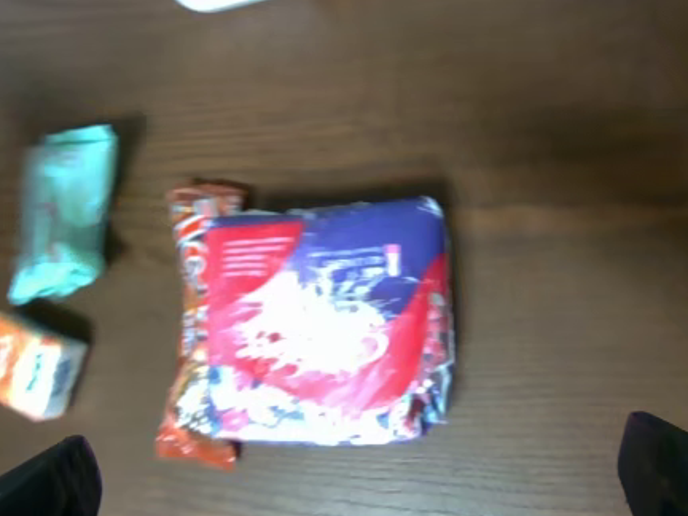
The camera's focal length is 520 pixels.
the teal wipes pack end-to-end length (cm): 11.6
camera range to the teal wipes pack (cm): 33.2
